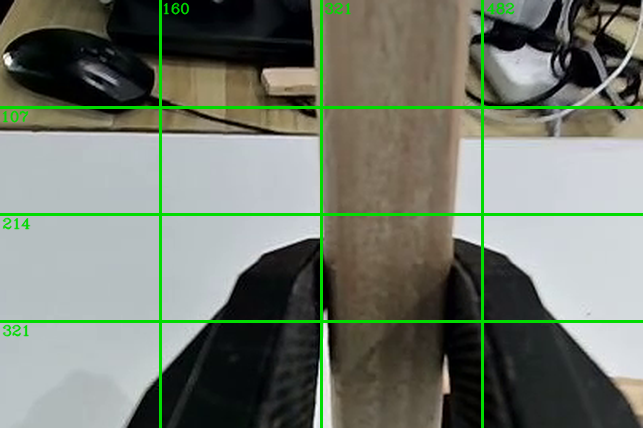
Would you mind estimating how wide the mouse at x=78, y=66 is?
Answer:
6.1 centimetres
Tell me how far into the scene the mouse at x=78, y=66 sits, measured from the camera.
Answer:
36.9 centimetres
